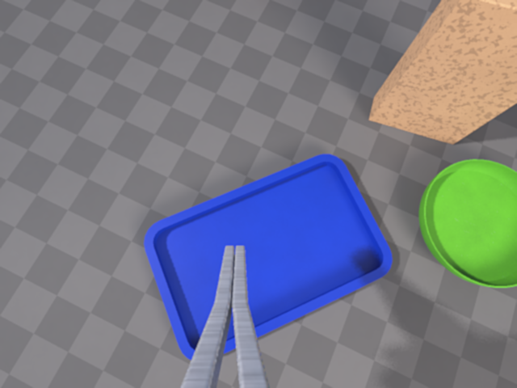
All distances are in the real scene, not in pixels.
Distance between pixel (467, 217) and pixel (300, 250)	13.5 cm
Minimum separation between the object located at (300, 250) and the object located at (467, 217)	2.8 cm
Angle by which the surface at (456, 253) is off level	0°
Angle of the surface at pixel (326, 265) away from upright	90°
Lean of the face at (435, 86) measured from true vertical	0°
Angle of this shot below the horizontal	75°
